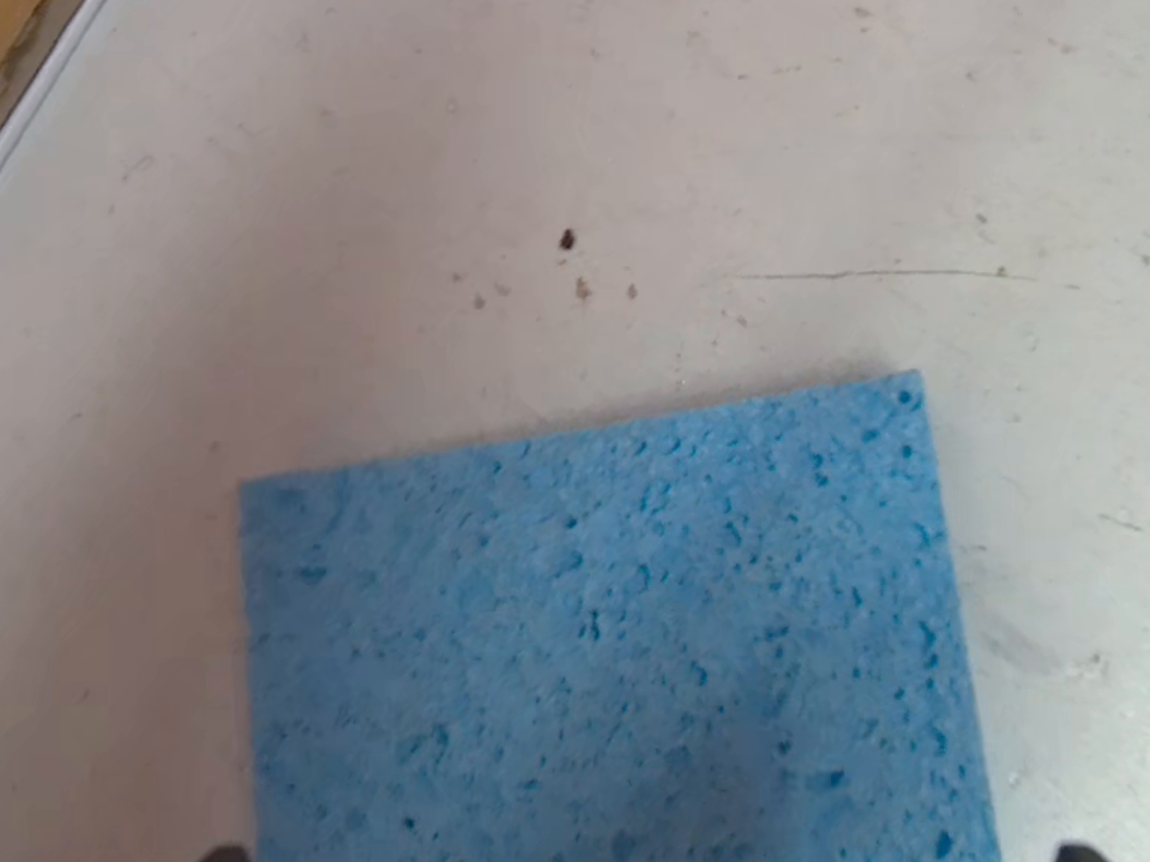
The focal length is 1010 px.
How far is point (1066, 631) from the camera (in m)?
0.17
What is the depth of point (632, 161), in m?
0.19
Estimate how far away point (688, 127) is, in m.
0.19
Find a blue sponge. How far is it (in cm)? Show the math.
Position in the image: (613, 667)
Edges: (256, 758), (963, 642)
Apparent size = sqrt((963 - 256)^2 + (758 - 642)^2) = 716 px
Actual size ≈ 12.1 cm
Distance = focal length * actual size / apparent size = 1010 * 12.1 / 716 = 17.1 cm
